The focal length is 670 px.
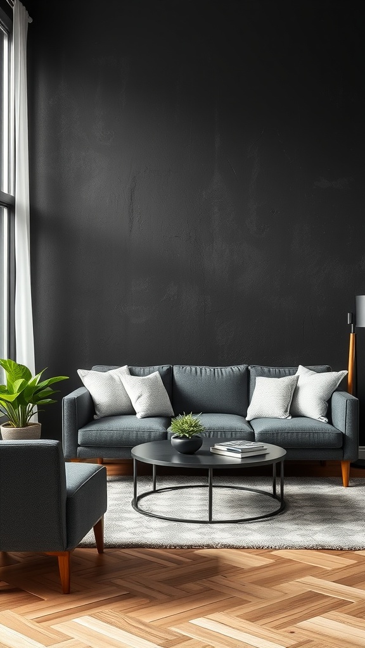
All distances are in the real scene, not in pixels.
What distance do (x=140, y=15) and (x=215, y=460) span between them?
414cm

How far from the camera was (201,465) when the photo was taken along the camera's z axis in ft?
12.6

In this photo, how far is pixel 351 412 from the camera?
4.86 meters

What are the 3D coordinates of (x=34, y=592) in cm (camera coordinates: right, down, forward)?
(-66, 119, 296)

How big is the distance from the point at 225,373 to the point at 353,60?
2997 mm

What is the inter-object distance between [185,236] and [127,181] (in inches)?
28.3

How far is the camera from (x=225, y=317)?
5961 millimetres

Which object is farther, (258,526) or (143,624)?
(258,526)

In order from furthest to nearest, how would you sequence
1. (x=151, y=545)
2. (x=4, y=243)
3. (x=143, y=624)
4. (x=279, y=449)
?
(x=4, y=243) > (x=279, y=449) > (x=151, y=545) > (x=143, y=624)

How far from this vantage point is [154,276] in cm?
599

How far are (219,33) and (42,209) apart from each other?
2.23m

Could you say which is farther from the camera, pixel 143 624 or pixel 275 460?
pixel 275 460

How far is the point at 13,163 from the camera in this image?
5.88 metres

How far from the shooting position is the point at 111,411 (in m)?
5.27

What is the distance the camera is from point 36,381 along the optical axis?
5.06m

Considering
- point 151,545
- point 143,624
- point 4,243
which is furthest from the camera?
point 4,243

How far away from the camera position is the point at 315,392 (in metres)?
5.21

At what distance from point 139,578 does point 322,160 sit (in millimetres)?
4120

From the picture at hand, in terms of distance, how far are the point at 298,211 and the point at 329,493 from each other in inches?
100

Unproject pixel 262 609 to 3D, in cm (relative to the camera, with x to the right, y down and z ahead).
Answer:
(33, 119, 278)

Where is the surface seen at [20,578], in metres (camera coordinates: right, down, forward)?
(-0.76, 1.19, 3.13)

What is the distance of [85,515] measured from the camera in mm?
3146

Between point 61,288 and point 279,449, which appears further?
point 61,288
